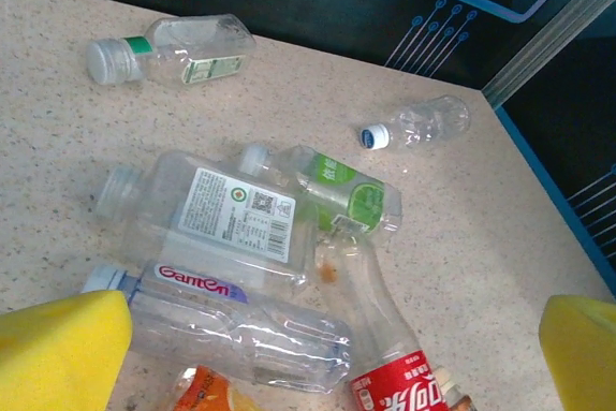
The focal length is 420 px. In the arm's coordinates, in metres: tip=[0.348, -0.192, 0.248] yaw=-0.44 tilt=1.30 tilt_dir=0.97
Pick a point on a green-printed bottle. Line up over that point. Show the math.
Green-printed bottle: at (353, 200)
Going straight down, the gripper lands: below the picture
Error right in the picture ≈ 0.118 m
Error up in the picture ≈ 0.206 m
Picture right, in the arm's axes = (cos(yaw), sin(yaw)) = (cos(-0.44), sin(-0.44)) = (0.905, -0.426)
Picture up, in the arm's axes = (-sin(yaw), cos(yaw)) = (0.426, 0.905)
Move = error right × picture right + error up × picture up = 0.118 × (0.905, -0.426) + 0.206 × (0.426, 0.905) = (0.195, 0.136) m
New position = tip + move = (0.348, -0.192) + (0.195, 0.136) = (0.543, -0.056) m
Distance to move = √(0.195² + 0.136²) = 0.238 m
Lined up before the move (within 0.02 m)? 0.238 ≥ 0.02, so no
